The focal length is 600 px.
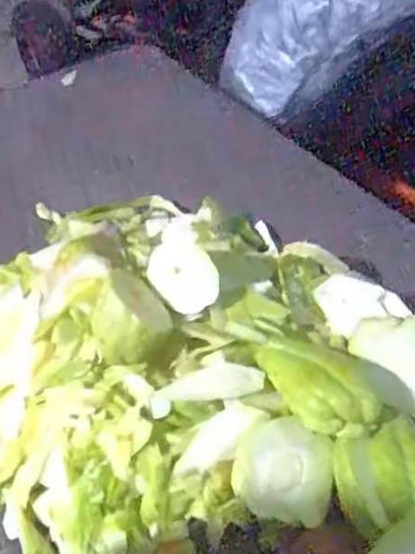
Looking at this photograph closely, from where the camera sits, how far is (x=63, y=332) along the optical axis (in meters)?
0.590

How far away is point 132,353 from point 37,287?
0.524 feet

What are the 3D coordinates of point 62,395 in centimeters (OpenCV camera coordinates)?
(-13.4, 11.0, 56.5)

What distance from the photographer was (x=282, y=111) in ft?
3.522

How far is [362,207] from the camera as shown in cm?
111.8

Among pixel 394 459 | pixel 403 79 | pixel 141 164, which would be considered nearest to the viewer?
pixel 394 459

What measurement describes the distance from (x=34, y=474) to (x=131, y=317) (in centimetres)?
16.8

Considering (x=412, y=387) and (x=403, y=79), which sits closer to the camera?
(x=412, y=387)

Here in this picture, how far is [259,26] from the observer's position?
971mm

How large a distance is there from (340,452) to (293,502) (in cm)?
6.0

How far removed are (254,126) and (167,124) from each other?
0.597 ft

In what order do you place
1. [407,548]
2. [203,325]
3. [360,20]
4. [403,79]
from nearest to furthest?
[407,548] < [203,325] < [360,20] < [403,79]

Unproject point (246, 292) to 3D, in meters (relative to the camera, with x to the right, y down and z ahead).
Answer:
(0.039, 0.016, 0.608)

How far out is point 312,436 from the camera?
0.545 m

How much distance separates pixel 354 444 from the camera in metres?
0.525

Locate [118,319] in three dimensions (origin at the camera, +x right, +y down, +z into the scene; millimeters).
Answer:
(-79, 38, 538)

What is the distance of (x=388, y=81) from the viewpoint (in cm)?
102.3

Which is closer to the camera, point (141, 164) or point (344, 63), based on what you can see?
point (344, 63)

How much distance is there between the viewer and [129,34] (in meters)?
1.149

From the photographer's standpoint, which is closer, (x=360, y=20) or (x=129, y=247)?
(x=129, y=247)

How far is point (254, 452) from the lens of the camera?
539mm

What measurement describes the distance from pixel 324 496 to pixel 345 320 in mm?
201

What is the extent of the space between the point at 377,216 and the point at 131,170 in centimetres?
49.8
